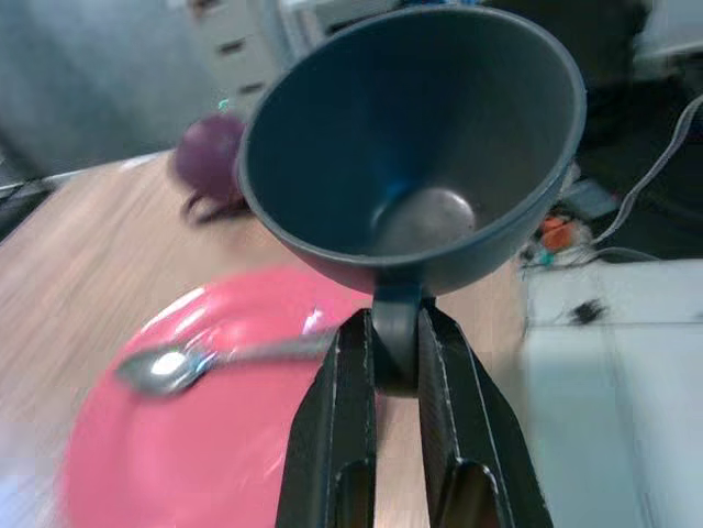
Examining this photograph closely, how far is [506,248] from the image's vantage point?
0.325ft

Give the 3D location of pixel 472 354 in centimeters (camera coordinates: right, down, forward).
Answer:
(2.2, 1.7, 8.3)

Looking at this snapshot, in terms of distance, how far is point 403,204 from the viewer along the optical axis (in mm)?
177

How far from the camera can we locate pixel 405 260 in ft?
0.31

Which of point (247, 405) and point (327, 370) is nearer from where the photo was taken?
point (327, 370)

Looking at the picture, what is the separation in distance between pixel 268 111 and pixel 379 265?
68mm

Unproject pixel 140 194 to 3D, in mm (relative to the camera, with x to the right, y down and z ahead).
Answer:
(-311, -100, 646)

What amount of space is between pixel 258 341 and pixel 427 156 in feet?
0.73

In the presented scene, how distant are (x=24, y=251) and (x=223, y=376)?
1.636ft

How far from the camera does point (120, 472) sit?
301mm

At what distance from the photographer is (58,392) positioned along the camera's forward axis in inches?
15.78

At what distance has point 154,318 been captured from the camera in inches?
15.91

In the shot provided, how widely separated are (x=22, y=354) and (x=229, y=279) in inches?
10.07

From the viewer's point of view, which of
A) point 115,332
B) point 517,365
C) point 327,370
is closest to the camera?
point 327,370

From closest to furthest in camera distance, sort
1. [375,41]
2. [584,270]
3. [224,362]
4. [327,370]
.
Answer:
[327,370] < [375,41] < [224,362] < [584,270]

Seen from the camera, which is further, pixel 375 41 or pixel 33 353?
pixel 33 353

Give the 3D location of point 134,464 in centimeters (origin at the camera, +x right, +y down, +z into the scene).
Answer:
(-14.9, 13.6, 30.2)

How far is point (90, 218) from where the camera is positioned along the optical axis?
2.120 ft

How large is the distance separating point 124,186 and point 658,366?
105.2 centimetres

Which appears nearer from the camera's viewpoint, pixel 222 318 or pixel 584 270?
pixel 222 318

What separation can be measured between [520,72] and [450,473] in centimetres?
10.0

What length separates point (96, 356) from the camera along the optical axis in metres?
0.42

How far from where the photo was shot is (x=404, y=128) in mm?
162
